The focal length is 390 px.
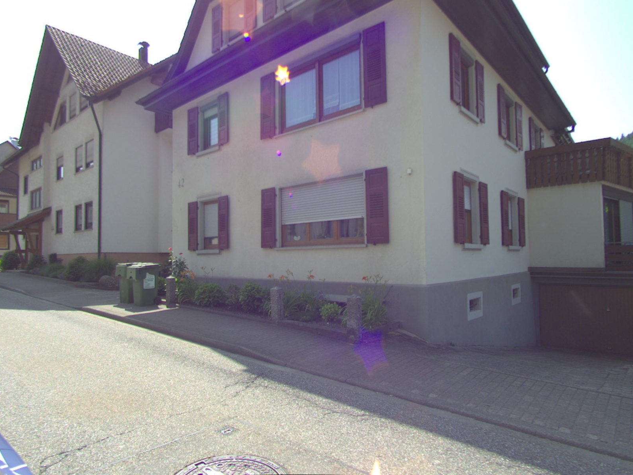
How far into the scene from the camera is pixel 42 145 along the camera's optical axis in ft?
71.8

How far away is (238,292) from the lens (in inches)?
420

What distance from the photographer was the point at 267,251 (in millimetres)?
10063

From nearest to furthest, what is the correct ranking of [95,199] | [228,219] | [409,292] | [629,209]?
[409,292]
[228,219]
[629,209]
[95,199]

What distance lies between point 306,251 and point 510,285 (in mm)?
6041

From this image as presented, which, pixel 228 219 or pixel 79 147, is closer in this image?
pixel 228 219

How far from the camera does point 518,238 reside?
12404mm

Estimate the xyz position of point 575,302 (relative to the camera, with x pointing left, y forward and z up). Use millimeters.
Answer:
(-8128, 12795, -1985)

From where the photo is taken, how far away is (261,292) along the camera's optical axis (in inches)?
338

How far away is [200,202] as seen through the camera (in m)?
12.2

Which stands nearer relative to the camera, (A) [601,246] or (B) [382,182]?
(B) [382,182]

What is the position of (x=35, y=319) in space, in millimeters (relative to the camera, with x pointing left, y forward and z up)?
(6067, 8252, -1710)

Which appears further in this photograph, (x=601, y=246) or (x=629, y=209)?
(x=629, y=209)

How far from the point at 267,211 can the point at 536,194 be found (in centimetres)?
923

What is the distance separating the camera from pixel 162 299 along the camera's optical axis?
1059cm

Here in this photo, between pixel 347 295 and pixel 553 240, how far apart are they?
335 inches

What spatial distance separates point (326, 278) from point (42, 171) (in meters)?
20.8

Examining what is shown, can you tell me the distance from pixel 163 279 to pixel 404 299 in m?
7.41

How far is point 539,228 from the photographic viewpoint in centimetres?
1334

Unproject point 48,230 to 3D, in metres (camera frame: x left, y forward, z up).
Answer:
(15.10, 21.64, 0.38)

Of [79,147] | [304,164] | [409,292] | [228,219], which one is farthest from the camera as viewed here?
[79,147]

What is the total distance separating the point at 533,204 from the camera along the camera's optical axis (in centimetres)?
1344

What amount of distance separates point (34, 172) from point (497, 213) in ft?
81.9
